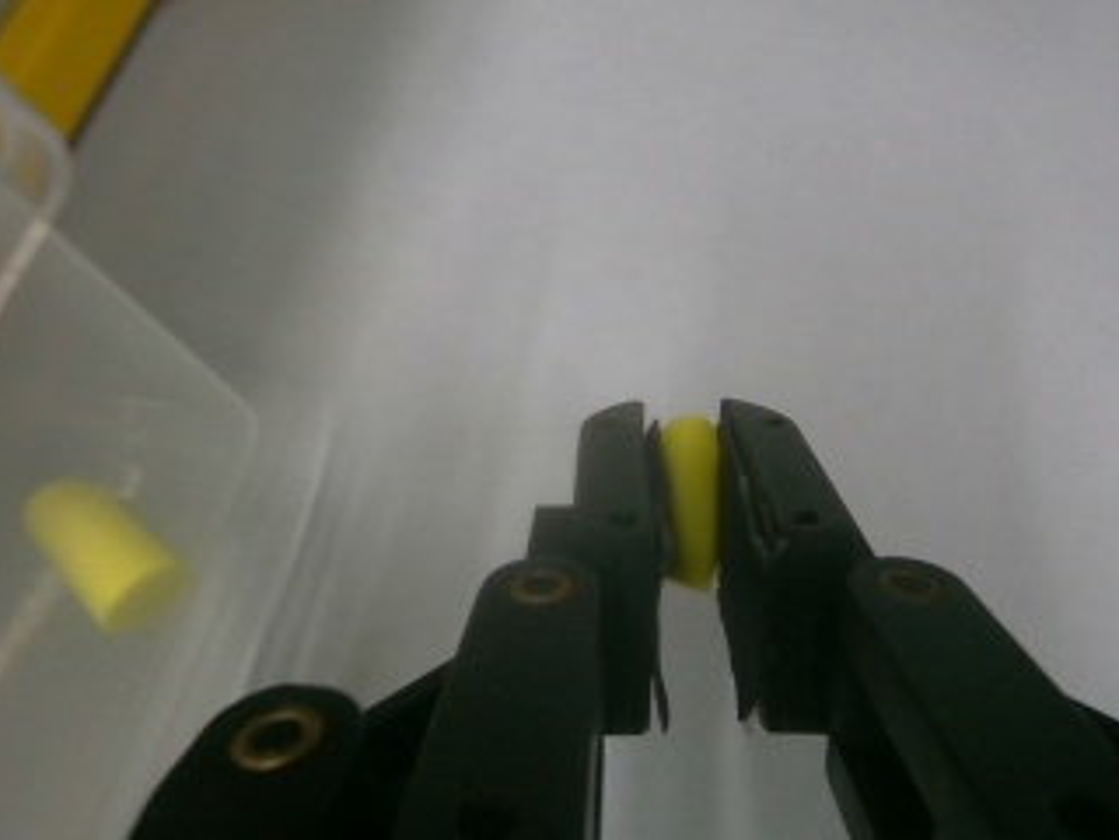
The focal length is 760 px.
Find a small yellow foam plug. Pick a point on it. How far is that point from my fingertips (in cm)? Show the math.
Where the fingertips would meet: at (678, 463), depth ≈ 11.2 cm
Small yellow foam plug: at (120, 568), depth ≈ 10.2 cm
Ahead = object depth - fingertip depth = 10.2 - 11.2 = -1.0 cm
Right of the fingertips ≈ -7.7 cm
Down from the fingertips ≈ 1.4 cm
Total distance = sqrt(ahead^2 + right^2 + down^2) = sqrt((-1.0)^2 + (-7.7)^2 + 1.4^2) = 7.9 cm
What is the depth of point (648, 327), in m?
0.157
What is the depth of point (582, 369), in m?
0.153
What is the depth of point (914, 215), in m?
0.168
